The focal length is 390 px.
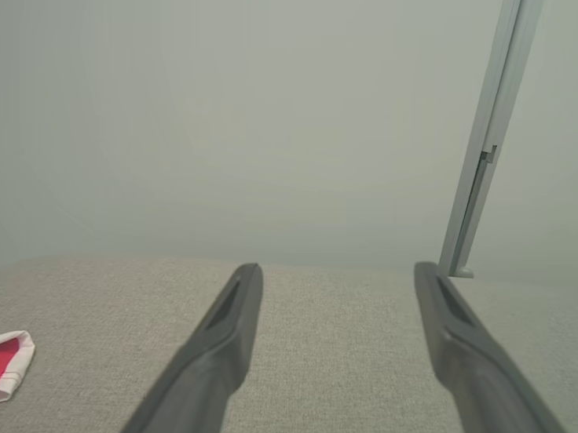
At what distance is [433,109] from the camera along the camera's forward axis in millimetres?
649

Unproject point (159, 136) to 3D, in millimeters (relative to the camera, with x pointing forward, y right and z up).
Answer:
(686, -212, 131)

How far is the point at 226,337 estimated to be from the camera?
0.079 metres

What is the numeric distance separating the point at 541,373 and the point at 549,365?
1.7 centimetres

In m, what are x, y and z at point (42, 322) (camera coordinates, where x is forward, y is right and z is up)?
(0.335, -0.201, -0.087)

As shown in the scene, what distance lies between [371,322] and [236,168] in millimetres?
430

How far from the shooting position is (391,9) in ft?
1.985

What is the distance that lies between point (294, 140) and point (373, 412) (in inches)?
20.05

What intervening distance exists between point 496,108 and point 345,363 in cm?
57.7

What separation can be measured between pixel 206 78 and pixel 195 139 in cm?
10.0

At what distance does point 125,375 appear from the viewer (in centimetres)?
27.3

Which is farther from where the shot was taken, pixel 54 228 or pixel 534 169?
pixel 54 228

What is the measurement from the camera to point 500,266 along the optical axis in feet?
2.451

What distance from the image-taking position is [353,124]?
663 millimetres

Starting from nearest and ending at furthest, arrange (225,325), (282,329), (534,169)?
(225,325), (282,329), (534,169)

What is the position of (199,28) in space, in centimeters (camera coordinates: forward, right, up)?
(62.9, -13.4, 28.6)

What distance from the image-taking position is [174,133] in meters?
0.683

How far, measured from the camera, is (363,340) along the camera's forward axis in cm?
31.3

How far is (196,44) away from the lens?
0.637m

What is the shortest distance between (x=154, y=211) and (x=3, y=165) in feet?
0.831

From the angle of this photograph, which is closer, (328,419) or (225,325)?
(225,325)

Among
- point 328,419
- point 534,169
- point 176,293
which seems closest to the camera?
point 328,419

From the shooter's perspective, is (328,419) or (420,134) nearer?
(328,419)
